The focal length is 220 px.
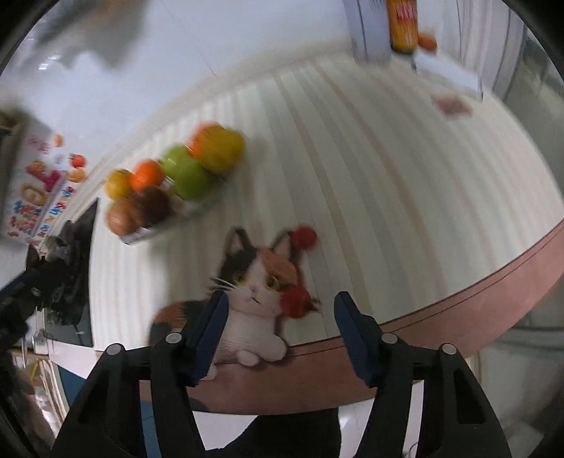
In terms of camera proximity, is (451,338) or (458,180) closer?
(451,338)

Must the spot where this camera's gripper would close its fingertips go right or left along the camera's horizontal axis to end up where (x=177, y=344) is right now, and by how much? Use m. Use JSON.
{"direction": "left", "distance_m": 0.040}

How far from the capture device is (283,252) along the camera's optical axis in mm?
229

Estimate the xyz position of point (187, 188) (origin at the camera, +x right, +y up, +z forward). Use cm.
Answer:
(-11.7, 6.3, 25.0)

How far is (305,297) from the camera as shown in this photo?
0.209m

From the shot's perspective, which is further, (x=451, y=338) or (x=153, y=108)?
(x=153, y=108)

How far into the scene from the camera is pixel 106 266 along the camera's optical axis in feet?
1.122

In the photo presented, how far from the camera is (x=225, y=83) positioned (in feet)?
1.181

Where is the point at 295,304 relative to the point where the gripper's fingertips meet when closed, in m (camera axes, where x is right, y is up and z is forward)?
(0.014, -0.028, 0.080)

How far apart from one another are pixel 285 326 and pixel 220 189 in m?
0.186

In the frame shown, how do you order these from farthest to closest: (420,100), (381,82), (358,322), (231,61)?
(231,61) → (381,82) → (420,100) → (358,322)

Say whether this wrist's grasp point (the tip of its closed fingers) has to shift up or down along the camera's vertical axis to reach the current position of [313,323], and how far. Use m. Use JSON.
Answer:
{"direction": "down", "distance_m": 0.046}

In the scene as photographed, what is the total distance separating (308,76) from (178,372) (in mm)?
417

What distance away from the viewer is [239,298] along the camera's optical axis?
23.0 centimetres

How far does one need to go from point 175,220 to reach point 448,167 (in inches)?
14.48

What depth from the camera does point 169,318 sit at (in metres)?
0.255

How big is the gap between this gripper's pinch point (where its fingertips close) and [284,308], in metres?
0.089

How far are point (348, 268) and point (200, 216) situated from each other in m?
0.200

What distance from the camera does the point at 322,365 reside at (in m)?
0.184

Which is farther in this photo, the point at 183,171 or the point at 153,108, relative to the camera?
the point at 153,108

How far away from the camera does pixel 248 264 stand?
0.238 metres

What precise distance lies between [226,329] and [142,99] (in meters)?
0.483

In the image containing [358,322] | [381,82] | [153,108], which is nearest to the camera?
[358,322]

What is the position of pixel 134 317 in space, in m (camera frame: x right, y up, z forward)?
(-0.237, -0.128, 0.279)

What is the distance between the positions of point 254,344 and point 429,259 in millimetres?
199

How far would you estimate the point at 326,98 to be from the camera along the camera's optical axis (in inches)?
10.68

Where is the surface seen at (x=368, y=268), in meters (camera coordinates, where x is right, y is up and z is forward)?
(0.085, -0.028, 0.197)
